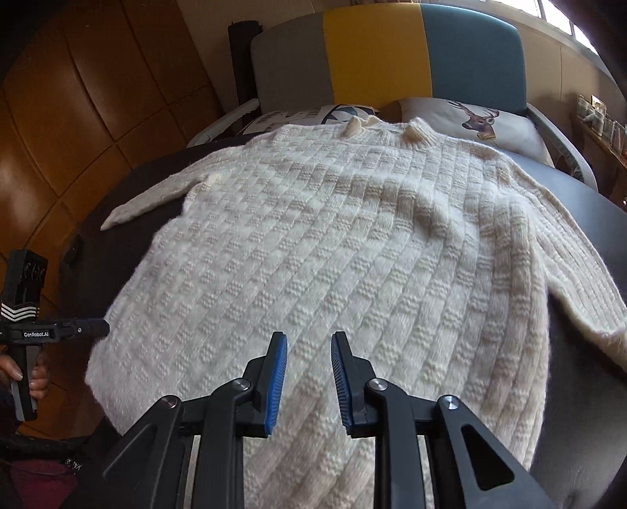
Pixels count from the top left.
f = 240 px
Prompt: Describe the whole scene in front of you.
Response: A cream knitted sweater is spread out on a dark surface, with its neck pointing away from the camera and its sleeves out to the sides. Behind it are printed pillows and a backrest with grey, yellow and blue panels. Black gripper jaws show at the bottom, and a person's hand holds another black gripper at the left.

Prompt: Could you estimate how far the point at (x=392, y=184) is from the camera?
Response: Depth: 0.230 m.

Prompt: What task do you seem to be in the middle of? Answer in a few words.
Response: Probably folding a garment

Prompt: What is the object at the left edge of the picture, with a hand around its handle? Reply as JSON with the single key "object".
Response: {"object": "black hand-held gripper"}

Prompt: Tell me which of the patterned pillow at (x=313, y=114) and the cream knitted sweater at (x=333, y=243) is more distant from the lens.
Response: The patterned pillow is farther.

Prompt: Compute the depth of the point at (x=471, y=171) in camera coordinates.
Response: It's about 0.226 m away.

